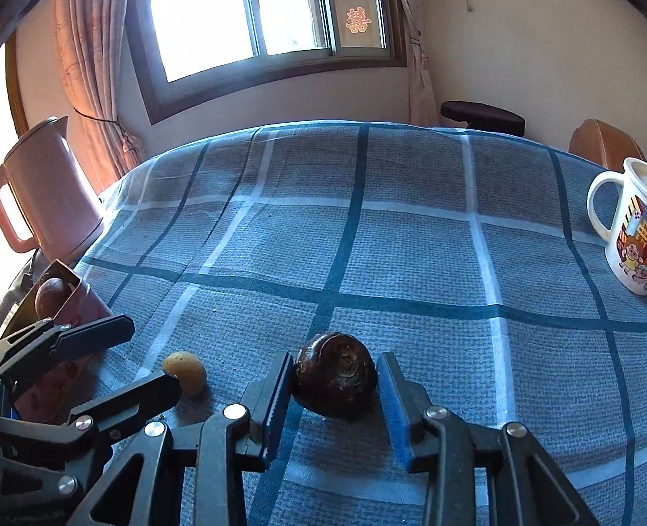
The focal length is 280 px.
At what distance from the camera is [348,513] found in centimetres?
7.9

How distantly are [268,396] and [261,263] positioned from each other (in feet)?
0.42

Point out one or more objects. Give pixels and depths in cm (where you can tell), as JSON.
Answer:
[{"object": "pink kettle", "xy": [48, 190]}, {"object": "yellow fruit", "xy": [185, 374], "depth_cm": 12.3}, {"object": "printed mug", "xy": [639, 230]}, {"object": "larger dark brown fruit", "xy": [335, 380], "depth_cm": 10.6}]

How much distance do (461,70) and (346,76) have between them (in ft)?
3.48

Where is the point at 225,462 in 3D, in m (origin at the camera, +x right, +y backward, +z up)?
(-0.026, -0.053, -0.050)

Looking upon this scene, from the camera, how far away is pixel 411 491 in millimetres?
81

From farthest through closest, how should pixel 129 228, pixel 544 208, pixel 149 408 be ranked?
1. pixel 129 228
2. pixel 544 208
3. pixel 149 408

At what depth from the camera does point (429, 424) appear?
2.63 inches

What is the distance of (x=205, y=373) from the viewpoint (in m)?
0.13

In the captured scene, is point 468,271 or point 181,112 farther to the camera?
point 181,112

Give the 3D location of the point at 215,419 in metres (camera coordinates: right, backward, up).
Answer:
(-0.034, -0.069, -0.047)

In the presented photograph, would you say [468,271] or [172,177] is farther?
[172,177]

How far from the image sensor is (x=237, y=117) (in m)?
1.11

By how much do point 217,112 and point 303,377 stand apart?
126.9 cm

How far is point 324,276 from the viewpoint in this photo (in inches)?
7.35

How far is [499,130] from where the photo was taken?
52.69 inches

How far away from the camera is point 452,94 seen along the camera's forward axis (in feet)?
5.89

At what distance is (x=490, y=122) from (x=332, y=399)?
1886mm
